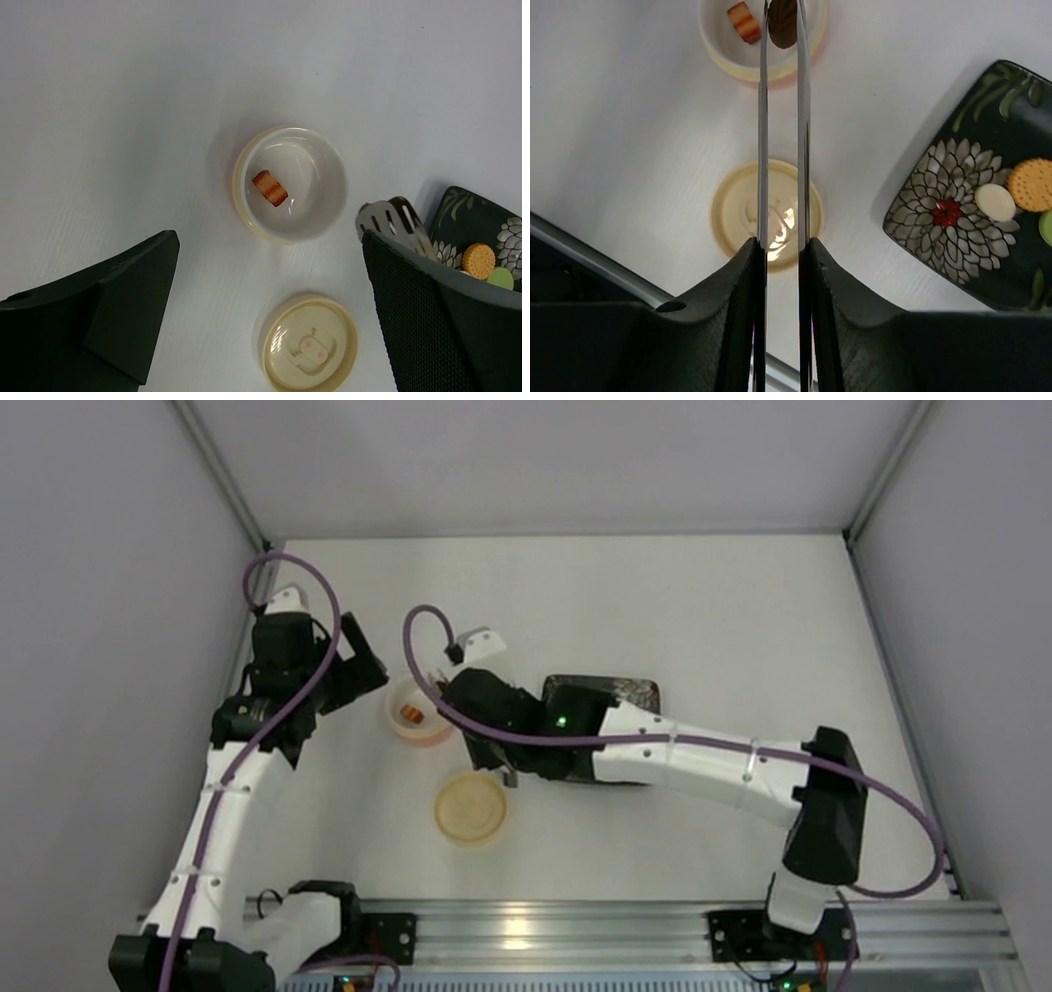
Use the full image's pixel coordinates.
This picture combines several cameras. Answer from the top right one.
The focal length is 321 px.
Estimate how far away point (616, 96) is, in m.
0.346
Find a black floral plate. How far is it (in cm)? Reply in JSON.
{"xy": [955, 245], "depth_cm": 30.6}
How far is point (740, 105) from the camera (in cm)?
33.1
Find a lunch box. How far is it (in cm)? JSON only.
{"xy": [729, 50], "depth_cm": 31.1}
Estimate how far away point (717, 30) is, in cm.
29.9
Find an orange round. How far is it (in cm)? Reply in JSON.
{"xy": [1029, 183], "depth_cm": 28.7}
